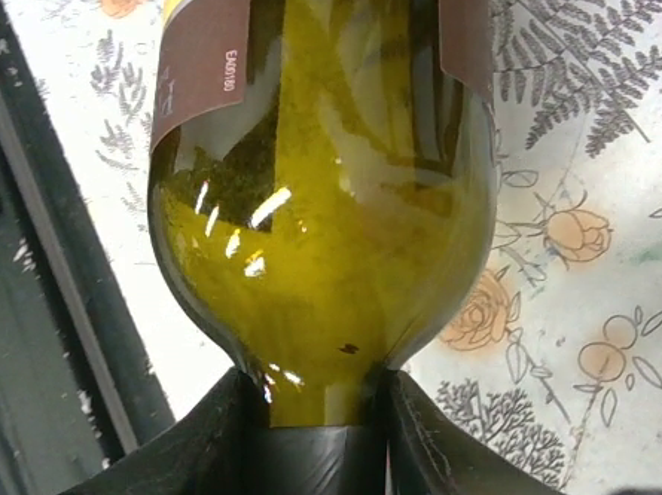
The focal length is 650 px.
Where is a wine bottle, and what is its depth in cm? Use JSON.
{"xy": [322, 176], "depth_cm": 11.0}
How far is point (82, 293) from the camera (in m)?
0.274
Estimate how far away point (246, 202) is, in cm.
11.2
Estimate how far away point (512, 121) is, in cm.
20.9
